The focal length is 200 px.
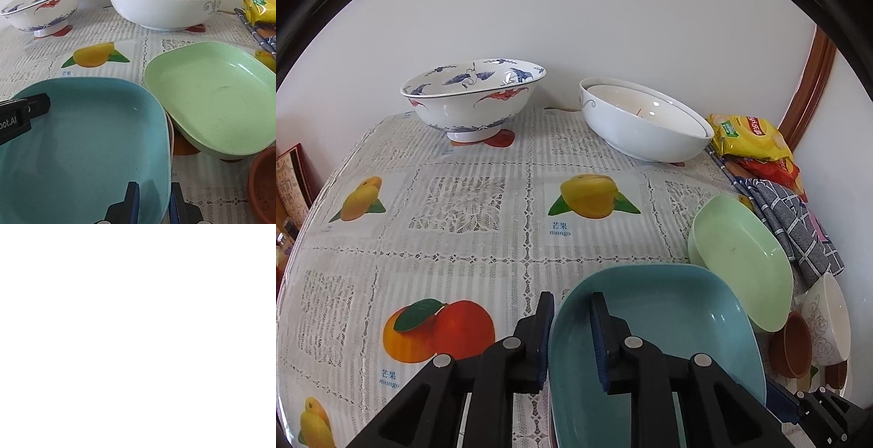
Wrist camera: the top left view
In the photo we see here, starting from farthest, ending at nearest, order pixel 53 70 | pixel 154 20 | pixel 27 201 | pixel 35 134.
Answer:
pixel 154 20
pixel 53 70
pixel 35 134
pixel 27 201

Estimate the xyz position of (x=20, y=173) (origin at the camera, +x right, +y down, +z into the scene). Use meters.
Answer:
(-0.098, 0.046, 0.137)

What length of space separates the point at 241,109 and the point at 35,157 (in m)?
0.203

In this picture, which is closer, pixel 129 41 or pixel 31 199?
pixel 31 199

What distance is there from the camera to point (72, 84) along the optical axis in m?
0.168

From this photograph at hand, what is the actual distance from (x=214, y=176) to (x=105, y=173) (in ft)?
0.285

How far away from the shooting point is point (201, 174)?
5.84 inches

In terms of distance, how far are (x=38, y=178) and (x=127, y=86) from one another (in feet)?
0.342

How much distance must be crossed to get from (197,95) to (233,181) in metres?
0.099

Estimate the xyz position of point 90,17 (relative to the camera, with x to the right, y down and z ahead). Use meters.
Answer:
(-0.102, -0.201, 0.376)

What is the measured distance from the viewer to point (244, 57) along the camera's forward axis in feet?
0.692

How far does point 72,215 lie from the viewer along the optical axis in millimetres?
121

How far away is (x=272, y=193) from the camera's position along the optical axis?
12.6 centimetres

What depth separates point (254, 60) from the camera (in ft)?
0.662

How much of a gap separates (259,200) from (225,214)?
32 millimetres

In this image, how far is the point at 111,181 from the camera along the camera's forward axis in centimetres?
13.6

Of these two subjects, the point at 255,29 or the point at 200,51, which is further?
the point at 255,29

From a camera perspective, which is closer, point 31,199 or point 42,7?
point 31,199

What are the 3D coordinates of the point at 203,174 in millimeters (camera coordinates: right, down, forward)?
(53, 50, 149)

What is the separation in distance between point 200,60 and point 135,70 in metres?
0.079

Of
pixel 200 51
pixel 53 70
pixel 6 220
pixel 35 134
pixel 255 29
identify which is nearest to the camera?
pixel 6 220

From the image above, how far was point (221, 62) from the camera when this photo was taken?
0.758 feet

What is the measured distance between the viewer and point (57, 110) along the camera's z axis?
0.170 metres
